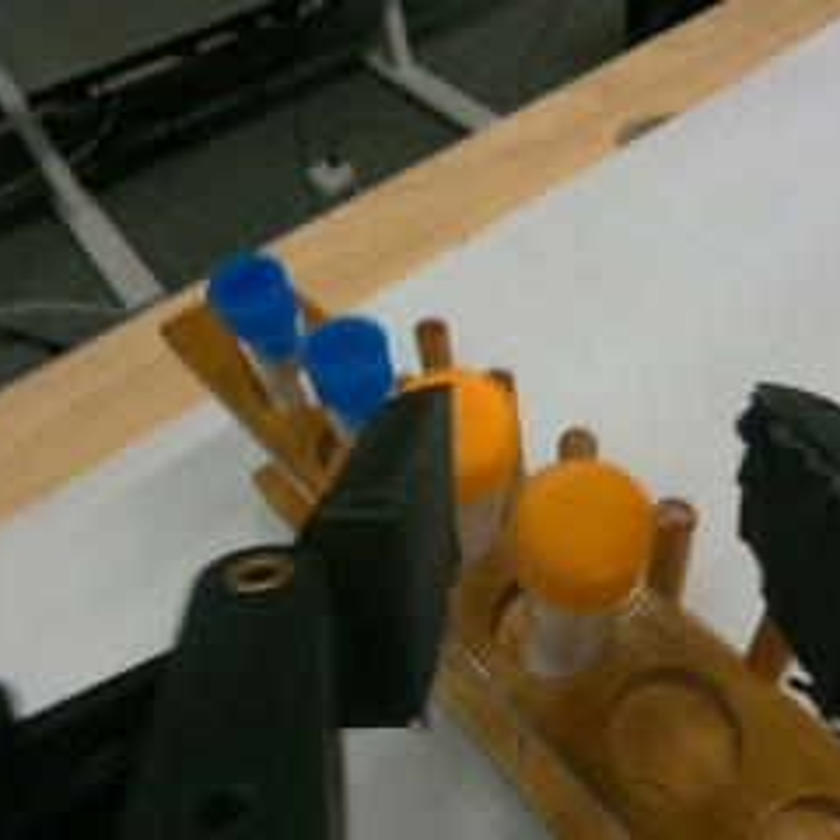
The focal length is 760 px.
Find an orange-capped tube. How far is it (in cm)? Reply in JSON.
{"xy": [579, 530], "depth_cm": 10.9}
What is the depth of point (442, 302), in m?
0.328
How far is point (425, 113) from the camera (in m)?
1.624
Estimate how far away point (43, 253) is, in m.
1.428
